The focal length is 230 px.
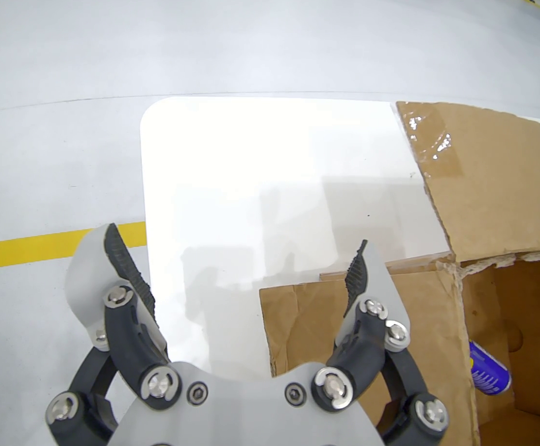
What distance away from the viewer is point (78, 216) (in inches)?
30.97

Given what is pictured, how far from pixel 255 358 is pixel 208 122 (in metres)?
0.29

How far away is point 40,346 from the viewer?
648 mm

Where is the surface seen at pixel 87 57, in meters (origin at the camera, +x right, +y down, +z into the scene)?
(-0.834, -0.766, 0.951)

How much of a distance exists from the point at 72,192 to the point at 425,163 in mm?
1070

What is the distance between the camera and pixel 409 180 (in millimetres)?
370

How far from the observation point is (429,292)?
137 millimetres

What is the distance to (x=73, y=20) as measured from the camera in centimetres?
98.7

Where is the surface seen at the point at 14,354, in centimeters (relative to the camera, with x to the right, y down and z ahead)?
(-84.9, 43.7, 61.4)

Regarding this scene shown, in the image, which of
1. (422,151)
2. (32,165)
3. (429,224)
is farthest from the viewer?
(32,165)

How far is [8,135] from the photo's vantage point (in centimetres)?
77.0

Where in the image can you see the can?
(487,373)

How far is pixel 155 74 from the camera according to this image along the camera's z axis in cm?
101.4

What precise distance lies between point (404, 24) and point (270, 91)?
128.0 centimetres

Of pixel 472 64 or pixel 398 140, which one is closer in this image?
pixel 398 140

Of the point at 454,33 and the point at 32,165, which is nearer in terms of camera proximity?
the point at 32,165

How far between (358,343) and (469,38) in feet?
9.14

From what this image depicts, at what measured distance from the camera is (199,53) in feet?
3.63
